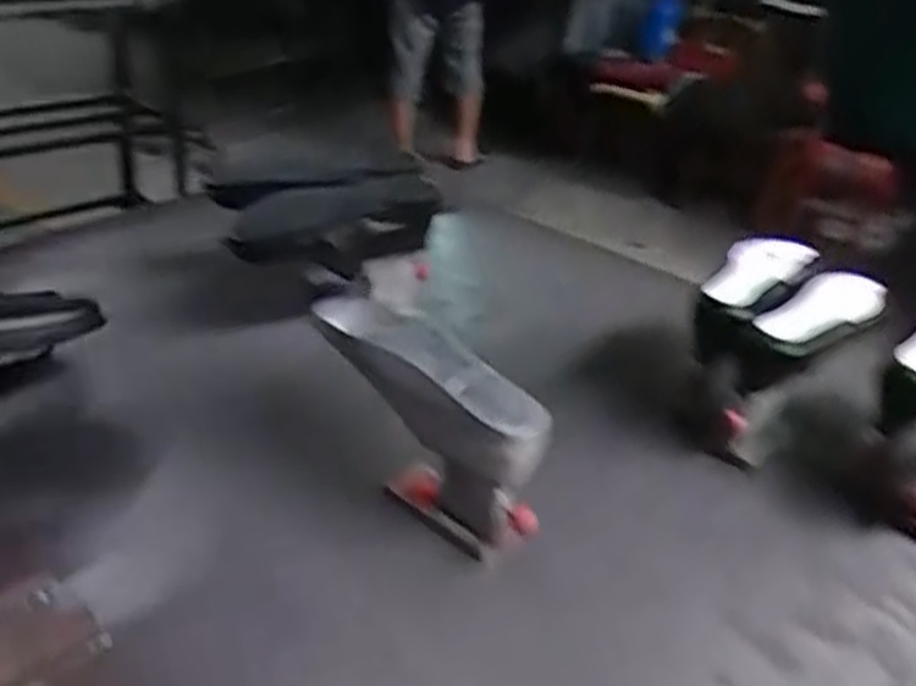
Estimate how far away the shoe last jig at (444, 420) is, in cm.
93.1
